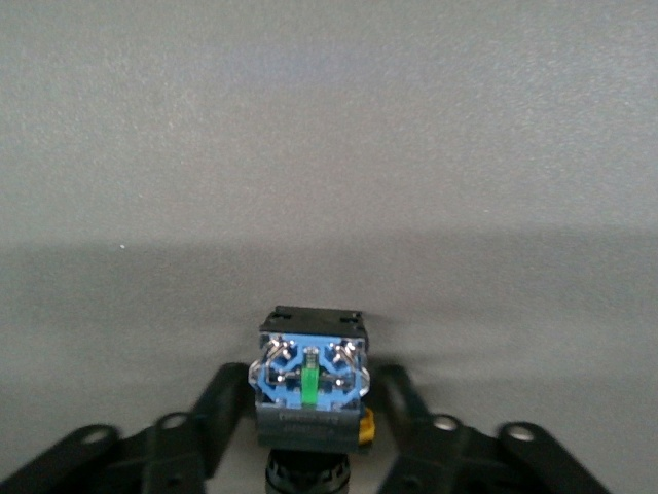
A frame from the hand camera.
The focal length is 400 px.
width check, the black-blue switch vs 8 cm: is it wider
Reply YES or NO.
NO

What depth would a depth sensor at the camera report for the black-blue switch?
around 12.2 cm

